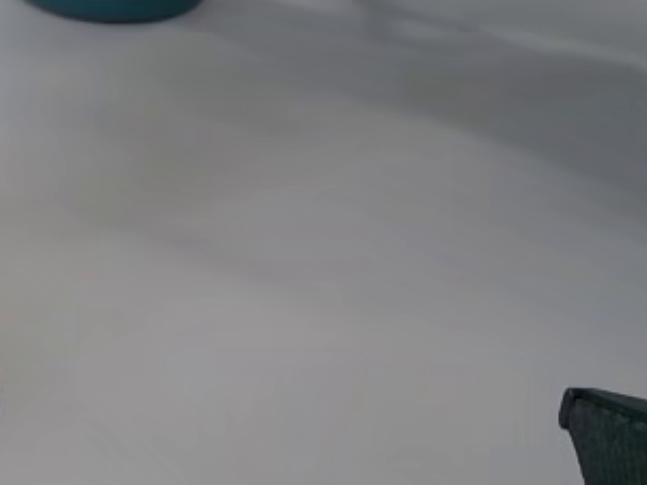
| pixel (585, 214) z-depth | 25.3 cm |
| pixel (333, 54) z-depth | 30.4 cm |
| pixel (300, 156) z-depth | 24.9 cm |
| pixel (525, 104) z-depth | 29.7 cm |
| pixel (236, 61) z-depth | 28.8 cm |
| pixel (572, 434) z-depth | 10.6 cm |
